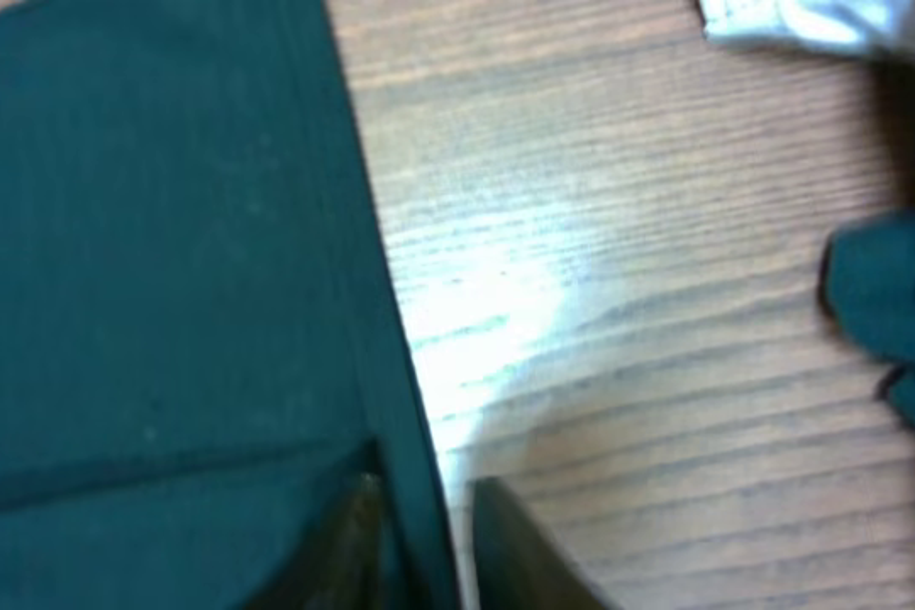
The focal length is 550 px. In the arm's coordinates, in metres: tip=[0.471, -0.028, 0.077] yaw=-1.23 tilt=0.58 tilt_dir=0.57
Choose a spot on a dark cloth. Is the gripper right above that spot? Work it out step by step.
Dark cloth: pixel (897, 270)
Where the gripper would land: (462, 444)
Error right in the picture: about 0.122 m
Error up in the picture: about 0.052 m
Picture right, in the arm's axes = (cos(yaw), sin(yaw)) = (cos(-1.23), sin(-1.23)) = (0.334, -0.942)
Picture up, in the arm's axes = (-sin(yaw), cos(yaw)) = (0.942, 0.334)
Move = error right * picture right + error up * picture up = 0.122 * (0.334, -0.942) + 0.052 * (0.942, 0.334) = (0.090, -0.098) m
Target = tip + move = (0.471, -0.028) + (0.090, -0.098) = (0.561, -0.126) m
Distance to move = sqrt(0.090^2 + (-0.098)^2) = 0.133 m
Lined up (within 0.02 m)? 0.133 >= 0.02, so no
